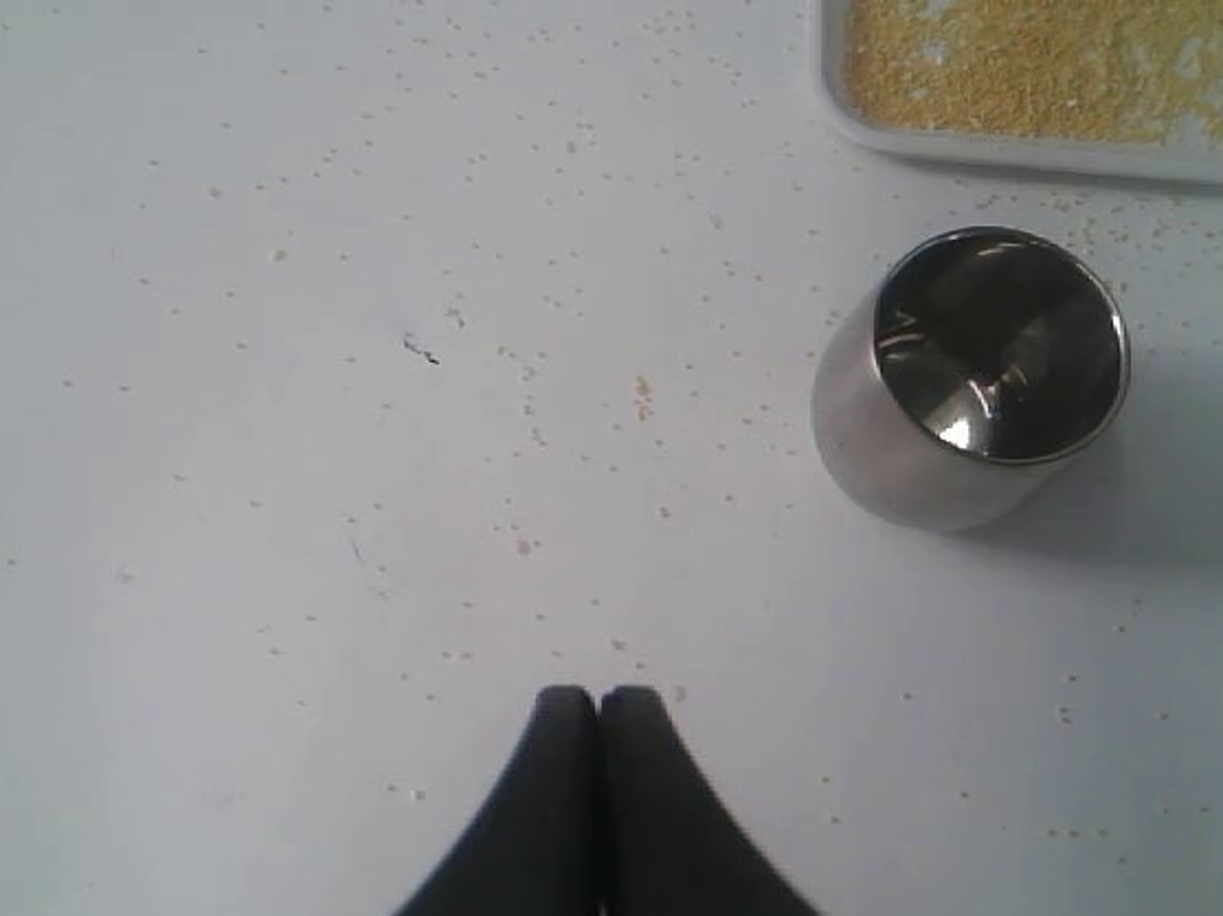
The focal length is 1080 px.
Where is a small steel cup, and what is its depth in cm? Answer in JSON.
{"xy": [975, 372], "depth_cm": 33.6}
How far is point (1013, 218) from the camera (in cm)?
37.1
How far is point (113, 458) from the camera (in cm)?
33.6
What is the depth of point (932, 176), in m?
0.375
